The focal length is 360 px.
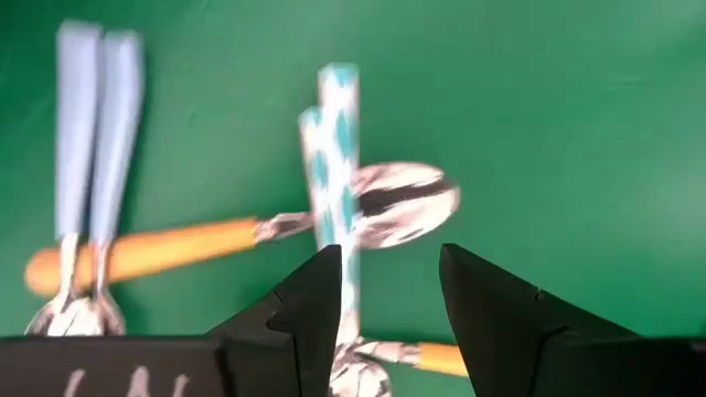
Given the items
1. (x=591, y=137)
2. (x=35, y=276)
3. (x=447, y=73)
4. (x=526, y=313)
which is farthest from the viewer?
(x=591, y=137)

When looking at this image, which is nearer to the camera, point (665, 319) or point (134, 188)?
point (134, 188)

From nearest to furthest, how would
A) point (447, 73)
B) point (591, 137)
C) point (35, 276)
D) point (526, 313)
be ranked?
point (526, 313) < point (35, 276) < point (447, 73) < point (591, 137)

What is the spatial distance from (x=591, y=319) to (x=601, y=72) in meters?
0.216

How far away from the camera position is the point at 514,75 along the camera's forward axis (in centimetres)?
20.4

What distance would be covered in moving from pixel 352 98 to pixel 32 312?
0.577 ft

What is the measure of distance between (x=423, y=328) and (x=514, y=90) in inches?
5.69

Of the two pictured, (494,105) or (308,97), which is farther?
(494,105)

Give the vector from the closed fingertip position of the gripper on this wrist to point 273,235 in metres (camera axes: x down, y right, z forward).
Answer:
(-0.003, -0.051, 0.065)

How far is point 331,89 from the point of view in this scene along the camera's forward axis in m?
0.168

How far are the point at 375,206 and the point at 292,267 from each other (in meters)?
0.052

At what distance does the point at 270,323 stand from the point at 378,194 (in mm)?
116

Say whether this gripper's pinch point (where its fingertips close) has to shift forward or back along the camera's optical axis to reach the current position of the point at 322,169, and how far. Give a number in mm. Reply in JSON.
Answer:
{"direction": "forward", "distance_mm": 59}

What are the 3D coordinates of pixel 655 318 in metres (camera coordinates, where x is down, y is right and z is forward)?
(0.077, 0.199, 0.235)

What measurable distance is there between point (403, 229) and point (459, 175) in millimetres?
50

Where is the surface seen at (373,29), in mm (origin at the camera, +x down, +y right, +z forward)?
(-90, 9, 185)

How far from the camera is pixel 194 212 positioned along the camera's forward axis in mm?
169

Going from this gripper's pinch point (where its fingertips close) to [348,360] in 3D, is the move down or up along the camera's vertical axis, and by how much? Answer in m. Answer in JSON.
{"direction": "down", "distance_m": 0.058}

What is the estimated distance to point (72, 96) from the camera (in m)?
0.148

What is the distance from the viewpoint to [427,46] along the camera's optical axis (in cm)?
19.2

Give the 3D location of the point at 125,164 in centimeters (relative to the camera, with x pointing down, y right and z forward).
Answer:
(-1.6, -10.2, 15.6)

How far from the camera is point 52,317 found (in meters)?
0.147

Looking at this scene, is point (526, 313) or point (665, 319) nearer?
point (526, 313)

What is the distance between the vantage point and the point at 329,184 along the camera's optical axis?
16.9cm

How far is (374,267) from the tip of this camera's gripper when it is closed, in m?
0.081

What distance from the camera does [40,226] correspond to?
0.155m

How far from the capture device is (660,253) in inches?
9.19
